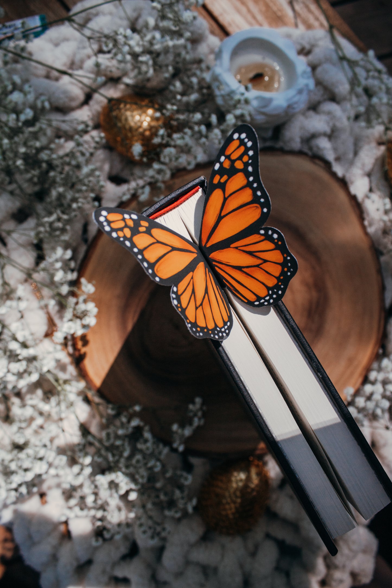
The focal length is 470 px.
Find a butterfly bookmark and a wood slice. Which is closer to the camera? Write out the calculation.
Butterfly bookmark: pixel (217, 244), depth ≈ 24.6 cm
Wood slice: pixel (188, 363), depth ≈ 34.2 cm
Compare the depths: 24.6 < 34.2
Answer: butterfly bookmark
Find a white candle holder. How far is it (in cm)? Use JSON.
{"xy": [265, 83], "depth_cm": 35.8}
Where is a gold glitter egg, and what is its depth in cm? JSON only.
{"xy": [234, 496], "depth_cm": 33.2}
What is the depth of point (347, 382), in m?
0.346
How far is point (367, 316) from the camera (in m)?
0.346
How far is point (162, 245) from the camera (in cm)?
24.0
